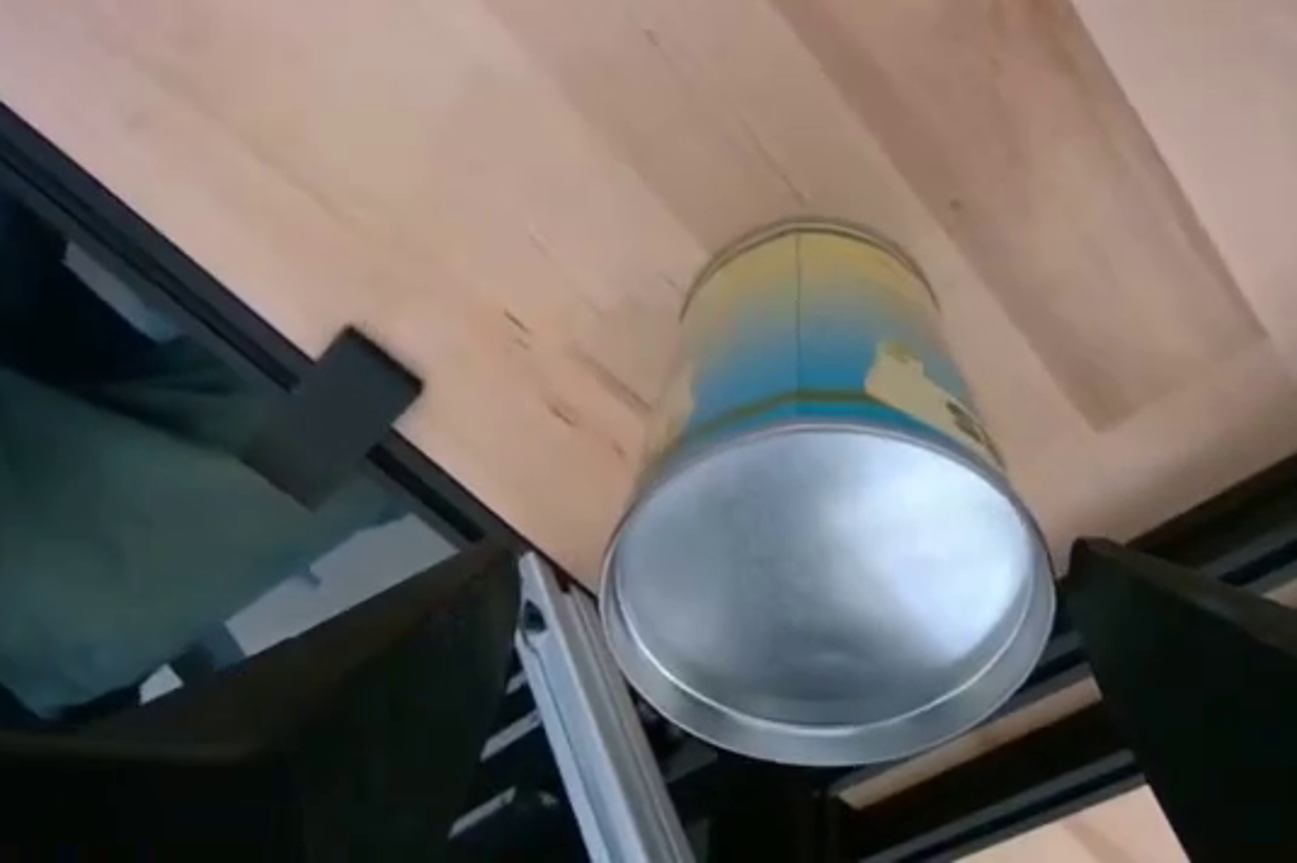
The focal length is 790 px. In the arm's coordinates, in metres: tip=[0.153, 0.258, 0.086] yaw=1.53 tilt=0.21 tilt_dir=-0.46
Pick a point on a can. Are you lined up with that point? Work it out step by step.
Can: at (830, 580)
Where the gripper would land: (807, 546)
Offset right in the image ≈ 0.004 m
Offset up in the image ≈ -0.006 m
Image right, in the arm's axes = (cos(yaw), sin(yaw)) = (cos(1.53), sin(1.53)) = (0.041, 0.999)
Image up, in the arm's axes = (-sin(yaw), cos(yaw)) = (-0.999, 0.041)
Move = offset right × image right + offset up × image up = 0.004 × (0.041, 0.999) + (-0.006) × (-0.999, 0.041) = (0.006, 0.004) m
New position = tip + move = (0.153, 0.258) + (0.006, 0.004) = (0.159, 0.262) m
Length of the move = √(0.006² + 0.004²) = 0.007 m
Lined up (within 0.02 m)? 0.007 < 0.02, so yes
